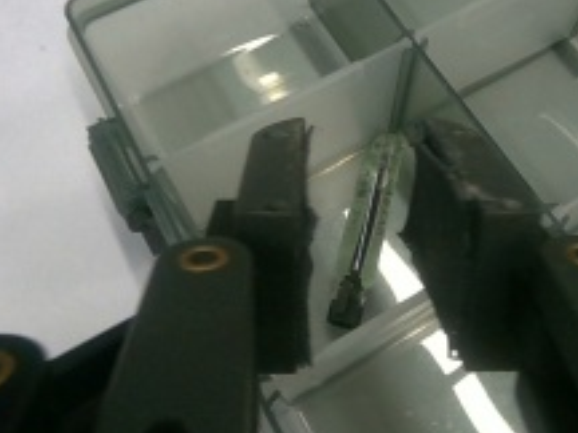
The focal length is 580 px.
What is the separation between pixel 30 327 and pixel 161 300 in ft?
0.325

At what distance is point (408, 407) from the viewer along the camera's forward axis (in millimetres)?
138

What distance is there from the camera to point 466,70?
0.501 feet

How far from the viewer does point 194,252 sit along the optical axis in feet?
0.250

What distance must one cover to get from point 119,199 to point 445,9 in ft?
0.380

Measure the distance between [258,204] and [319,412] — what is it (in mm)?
77

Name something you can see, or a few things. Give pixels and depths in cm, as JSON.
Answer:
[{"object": "box", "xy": [156, 9], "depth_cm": 14.5}]

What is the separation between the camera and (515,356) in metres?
0.081

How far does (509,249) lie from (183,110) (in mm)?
116

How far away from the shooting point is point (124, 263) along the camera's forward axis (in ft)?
0.511

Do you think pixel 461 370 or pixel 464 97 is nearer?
pixel 461 370

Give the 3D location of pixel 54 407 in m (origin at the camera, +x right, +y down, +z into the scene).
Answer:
(-0.025, 0.020, 0.065)

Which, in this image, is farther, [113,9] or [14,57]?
[14,57]

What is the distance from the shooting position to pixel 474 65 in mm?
152

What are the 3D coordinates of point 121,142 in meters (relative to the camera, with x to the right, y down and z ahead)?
(-0.035, -0.016, 0.123)

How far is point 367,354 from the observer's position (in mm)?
142

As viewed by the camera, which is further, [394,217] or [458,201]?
[394,217]

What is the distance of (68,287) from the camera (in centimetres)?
15.5
